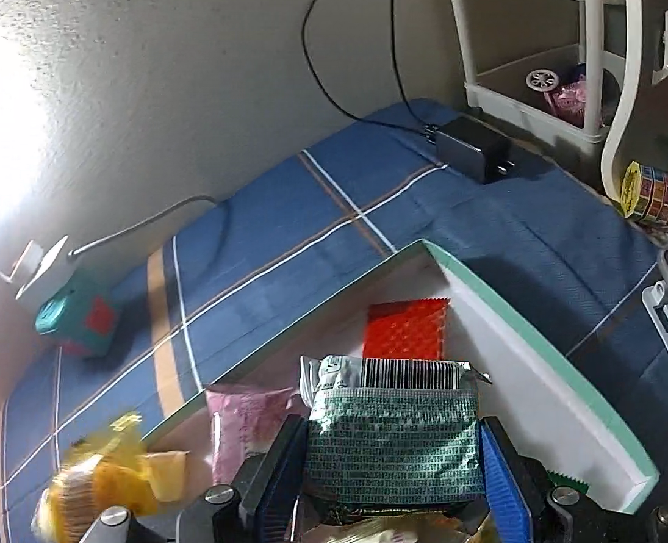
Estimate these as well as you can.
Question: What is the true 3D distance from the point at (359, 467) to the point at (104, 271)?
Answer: roughly 47.1 centimeters

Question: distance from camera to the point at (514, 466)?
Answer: roughly 7.6 centimeters

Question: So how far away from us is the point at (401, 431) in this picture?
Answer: roughly 10.2 centimeters

